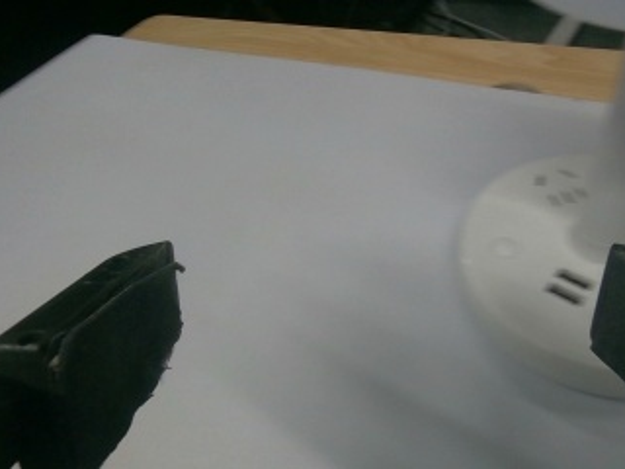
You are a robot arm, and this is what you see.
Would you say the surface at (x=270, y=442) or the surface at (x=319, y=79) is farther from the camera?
the surface at (x=319, y=79)
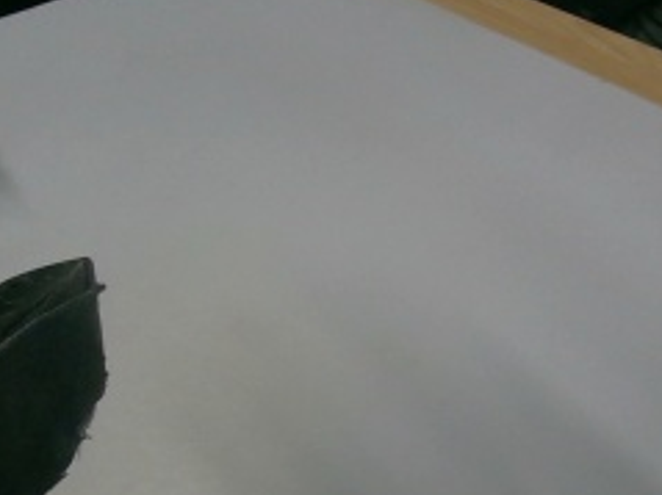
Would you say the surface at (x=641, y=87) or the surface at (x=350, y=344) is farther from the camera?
the surface at (x=641, y=87)
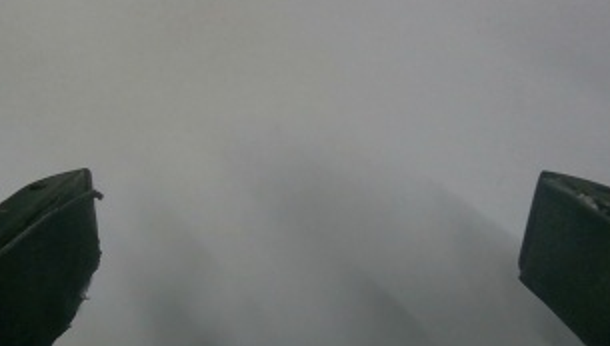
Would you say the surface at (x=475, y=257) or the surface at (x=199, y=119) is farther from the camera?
the surface at (x=199, y=119)
